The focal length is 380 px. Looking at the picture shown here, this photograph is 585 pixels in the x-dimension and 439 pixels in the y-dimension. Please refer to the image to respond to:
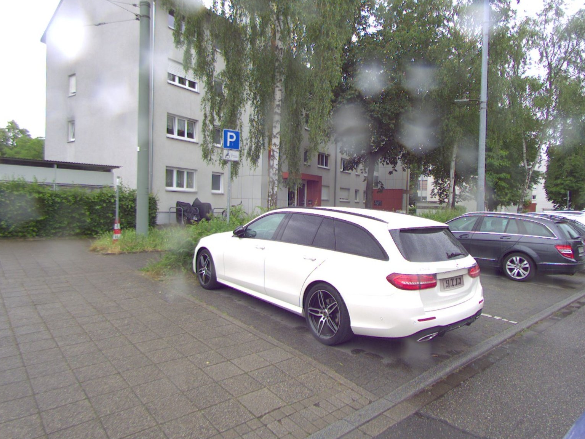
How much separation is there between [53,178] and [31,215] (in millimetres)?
1610

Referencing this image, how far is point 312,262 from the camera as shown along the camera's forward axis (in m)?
4.44

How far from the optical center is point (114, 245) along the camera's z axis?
9.50m

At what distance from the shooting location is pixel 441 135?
23770 millimetres

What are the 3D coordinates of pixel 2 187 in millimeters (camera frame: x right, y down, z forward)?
(-8405, -902, 11128)

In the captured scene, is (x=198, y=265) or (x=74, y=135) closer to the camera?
(x=198, y=265)

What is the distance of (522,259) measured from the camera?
8247 millimetres

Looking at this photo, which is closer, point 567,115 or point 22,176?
point 22,176

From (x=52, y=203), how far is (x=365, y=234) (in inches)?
441

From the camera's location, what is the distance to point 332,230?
4383mm

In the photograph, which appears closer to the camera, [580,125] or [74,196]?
[74,196]

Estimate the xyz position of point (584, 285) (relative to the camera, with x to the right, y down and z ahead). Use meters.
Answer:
(6.21, 1.34, 7.91)

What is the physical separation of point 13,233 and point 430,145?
24.0 meters

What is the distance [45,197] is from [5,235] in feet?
4.73

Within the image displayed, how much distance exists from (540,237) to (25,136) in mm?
66519

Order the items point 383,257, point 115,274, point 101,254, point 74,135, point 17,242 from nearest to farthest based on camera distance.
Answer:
point 383,257, point 115,274, point 101,254, point 17,242, point 74,135

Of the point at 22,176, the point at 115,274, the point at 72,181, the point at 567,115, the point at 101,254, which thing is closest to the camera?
the point at 115,274

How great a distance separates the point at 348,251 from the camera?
4.18m

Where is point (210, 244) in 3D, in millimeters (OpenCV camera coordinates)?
(-1374, 406, 6348)

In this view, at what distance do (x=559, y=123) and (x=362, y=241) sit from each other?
31456 mm

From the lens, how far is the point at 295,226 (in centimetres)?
499

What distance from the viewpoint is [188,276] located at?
23.5 feet

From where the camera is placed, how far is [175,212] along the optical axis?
19980 millimetres
